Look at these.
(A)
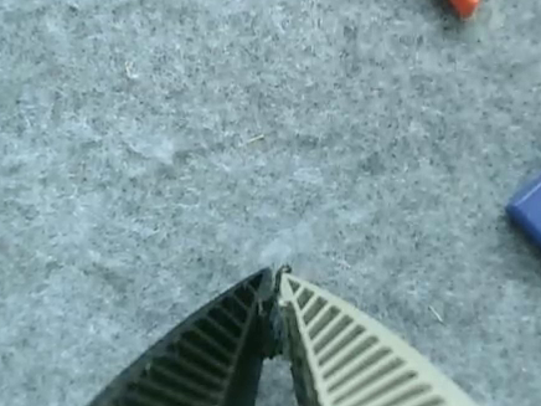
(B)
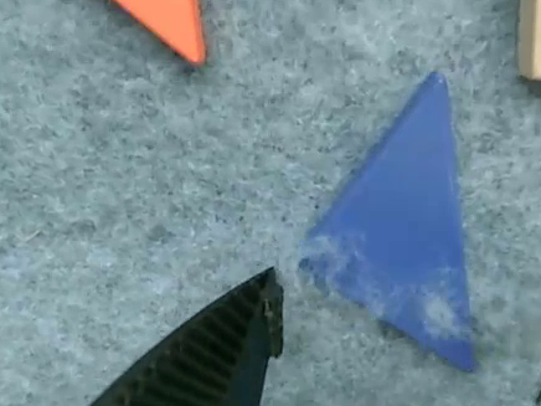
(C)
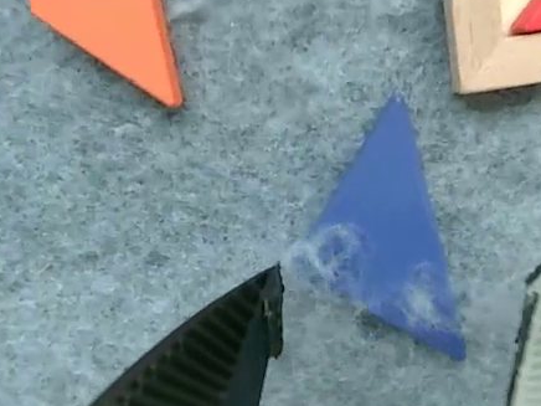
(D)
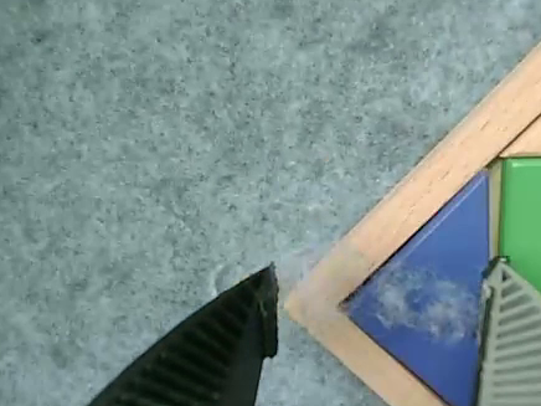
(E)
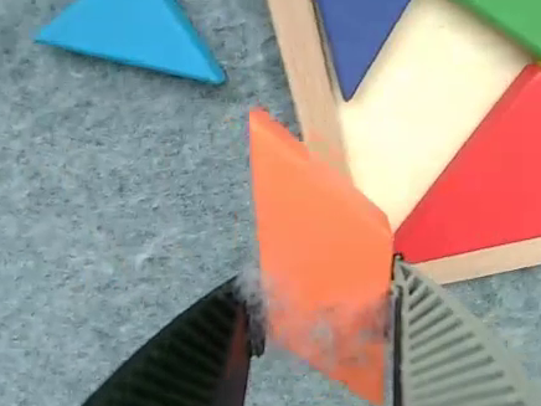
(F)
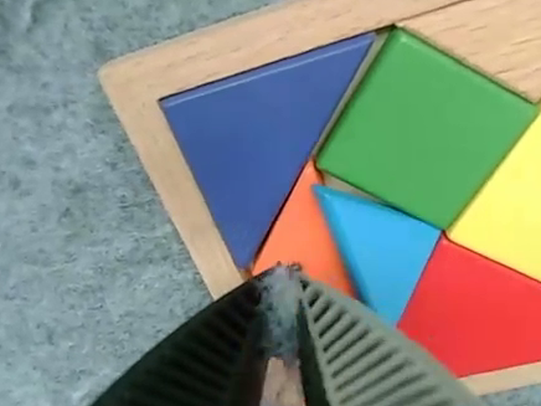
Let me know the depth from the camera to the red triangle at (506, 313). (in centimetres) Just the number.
14
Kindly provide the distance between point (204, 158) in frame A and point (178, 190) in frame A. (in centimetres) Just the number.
1
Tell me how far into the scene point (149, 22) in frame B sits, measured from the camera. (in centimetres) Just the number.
10
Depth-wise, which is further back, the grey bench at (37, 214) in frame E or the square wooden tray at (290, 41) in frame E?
grey bench
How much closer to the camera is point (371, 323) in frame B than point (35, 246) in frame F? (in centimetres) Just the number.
3
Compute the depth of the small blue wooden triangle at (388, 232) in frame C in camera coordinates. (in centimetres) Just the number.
13
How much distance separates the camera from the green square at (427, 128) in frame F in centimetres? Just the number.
12
